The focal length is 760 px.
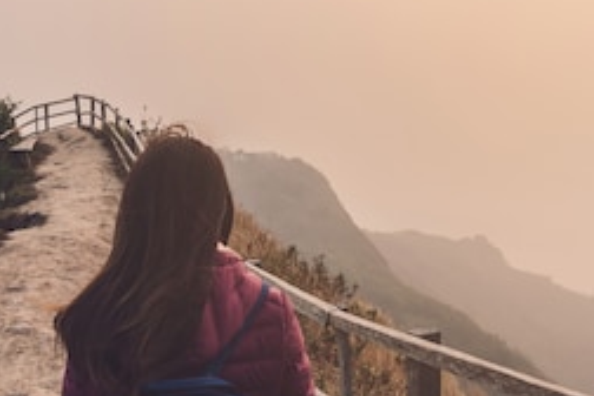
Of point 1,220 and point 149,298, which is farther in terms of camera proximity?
point 1,220

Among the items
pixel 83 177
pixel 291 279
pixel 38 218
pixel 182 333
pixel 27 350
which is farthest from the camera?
pixel 83 177

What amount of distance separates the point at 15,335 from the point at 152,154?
8.25 metres

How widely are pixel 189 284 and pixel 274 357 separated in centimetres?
32

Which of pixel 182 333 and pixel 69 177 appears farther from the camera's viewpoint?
pixel 69 177

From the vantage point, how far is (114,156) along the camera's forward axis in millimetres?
23790

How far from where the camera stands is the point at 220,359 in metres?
2.07

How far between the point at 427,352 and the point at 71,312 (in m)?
2.05

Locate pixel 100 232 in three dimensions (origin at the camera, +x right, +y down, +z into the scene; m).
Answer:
(-3.76, 0.68, 15.12)

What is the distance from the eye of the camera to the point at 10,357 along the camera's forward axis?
905 cm

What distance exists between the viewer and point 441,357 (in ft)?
11.9

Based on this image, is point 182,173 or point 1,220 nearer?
point 182,173

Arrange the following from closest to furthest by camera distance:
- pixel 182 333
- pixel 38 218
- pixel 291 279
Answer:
1. pixel 182 333
2. pixel 291 279
3. pixel 38 218

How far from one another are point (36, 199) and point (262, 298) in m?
17.1

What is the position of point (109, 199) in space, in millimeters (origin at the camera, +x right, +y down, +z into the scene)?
(-4240, 47, 17877)

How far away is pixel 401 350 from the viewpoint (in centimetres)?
395

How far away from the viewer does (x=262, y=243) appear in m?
14.0

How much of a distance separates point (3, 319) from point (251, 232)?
5.48 meters

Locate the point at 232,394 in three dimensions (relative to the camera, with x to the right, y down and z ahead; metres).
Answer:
(-0.17, 0.52, 2.03)

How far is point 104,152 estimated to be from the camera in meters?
25.0

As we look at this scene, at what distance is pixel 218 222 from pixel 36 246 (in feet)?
40.9

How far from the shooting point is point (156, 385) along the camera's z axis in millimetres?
2006

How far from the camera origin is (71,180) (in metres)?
20.5
